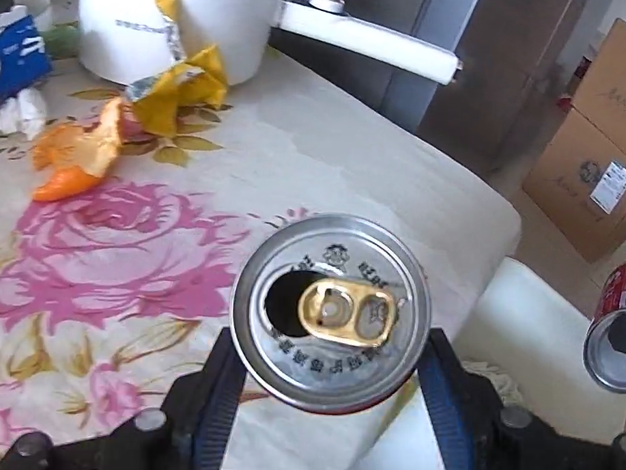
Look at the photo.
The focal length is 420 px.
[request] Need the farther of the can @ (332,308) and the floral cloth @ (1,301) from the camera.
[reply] floral cloth
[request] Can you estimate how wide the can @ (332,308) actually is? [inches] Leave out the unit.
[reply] 2.0
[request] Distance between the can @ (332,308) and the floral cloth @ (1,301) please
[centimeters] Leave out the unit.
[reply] 20.6
